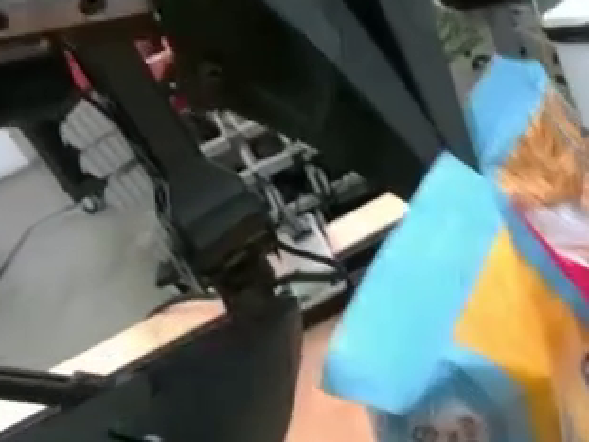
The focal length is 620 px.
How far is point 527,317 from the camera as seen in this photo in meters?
0.091

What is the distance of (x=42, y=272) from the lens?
3.768 metres

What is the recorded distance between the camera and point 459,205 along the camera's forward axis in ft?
0.334

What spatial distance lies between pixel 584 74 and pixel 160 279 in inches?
76.48

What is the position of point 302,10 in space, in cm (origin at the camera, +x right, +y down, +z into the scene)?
(0.2, -4.4, 13.0)

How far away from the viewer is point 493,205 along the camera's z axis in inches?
4.02

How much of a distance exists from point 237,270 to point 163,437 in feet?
1.648

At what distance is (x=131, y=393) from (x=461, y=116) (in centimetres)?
8.6

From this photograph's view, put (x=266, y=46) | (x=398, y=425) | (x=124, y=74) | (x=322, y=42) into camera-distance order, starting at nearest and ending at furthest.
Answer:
(x=398, y=425)
(x=322, y=42)
(x=266, y=46)
(x=124, y=74)

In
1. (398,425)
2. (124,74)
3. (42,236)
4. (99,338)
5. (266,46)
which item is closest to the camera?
(398,425)

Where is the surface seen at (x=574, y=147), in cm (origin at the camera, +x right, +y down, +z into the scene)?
(6.8, -1.8, 14.1)

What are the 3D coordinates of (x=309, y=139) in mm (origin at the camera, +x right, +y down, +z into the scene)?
(4, -20, 149)

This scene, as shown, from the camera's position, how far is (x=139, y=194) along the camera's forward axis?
273.4 centimetres

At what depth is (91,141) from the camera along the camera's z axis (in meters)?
2.497

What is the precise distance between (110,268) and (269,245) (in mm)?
2910

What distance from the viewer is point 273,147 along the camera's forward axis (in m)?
2.207

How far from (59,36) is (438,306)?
0.123m

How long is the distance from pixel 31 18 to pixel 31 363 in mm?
2921

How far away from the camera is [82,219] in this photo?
14.212ft

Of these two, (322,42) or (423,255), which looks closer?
(423,255)

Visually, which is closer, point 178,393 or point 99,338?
point 178,393

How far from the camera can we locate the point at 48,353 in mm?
2797
